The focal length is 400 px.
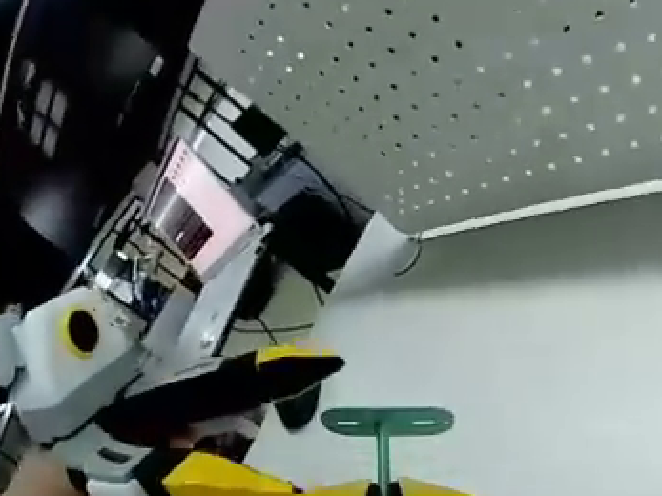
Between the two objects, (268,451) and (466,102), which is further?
(268,451)

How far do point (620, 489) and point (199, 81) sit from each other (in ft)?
19.004

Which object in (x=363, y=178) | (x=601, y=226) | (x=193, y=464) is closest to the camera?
(x=193, y=464)

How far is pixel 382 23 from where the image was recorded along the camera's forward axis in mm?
275

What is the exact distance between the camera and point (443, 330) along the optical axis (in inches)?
14.16

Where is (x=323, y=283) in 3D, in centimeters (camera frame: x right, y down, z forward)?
(-1.7, 8.0, 91.7)

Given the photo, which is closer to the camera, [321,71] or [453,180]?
[321,71]

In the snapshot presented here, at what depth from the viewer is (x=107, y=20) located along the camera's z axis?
18.44 inches

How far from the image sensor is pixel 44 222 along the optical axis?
79.0 cm

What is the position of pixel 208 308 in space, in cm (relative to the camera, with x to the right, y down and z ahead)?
(-24.3, 11.4, 76.9)

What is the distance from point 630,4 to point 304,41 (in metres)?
0.262

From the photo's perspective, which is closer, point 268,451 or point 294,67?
point 294,67

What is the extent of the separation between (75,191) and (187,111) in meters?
5.241

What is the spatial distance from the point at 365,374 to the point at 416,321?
3.16 inches

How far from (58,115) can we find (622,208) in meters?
0.840

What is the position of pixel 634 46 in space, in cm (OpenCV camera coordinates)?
(18.3, -13.5, 17.7)

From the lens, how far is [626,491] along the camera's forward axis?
0.465 ft

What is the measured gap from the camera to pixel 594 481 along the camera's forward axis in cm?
16.2

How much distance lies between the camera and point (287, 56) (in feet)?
1.157

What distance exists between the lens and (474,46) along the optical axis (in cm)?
25.2

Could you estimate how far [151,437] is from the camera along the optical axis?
0.206 meters

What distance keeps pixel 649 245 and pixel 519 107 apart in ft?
0.470

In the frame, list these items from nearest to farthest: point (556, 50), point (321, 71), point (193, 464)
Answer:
point (193, 464)
point (556, 50)
point (321, 71)
